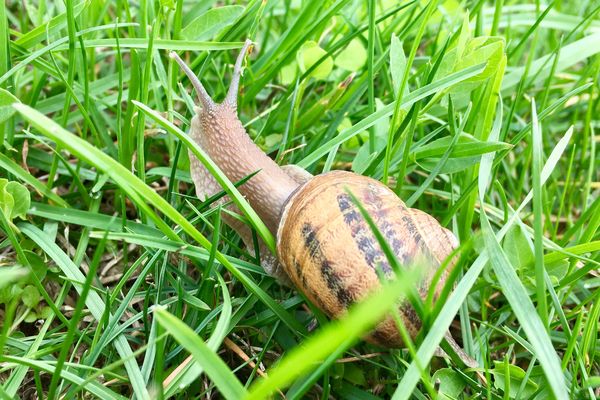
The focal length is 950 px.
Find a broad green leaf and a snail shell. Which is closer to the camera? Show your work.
Broad green leaf: at (211, 23), depth ≈ 20.5 cm
Snail shell: at (355, 249), depth ≈ 16.3 cm
Comparison: 16.3 < 20.5
Closer: snail shell
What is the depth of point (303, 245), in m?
0.170
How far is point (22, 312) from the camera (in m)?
0.177
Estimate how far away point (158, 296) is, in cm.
17.3
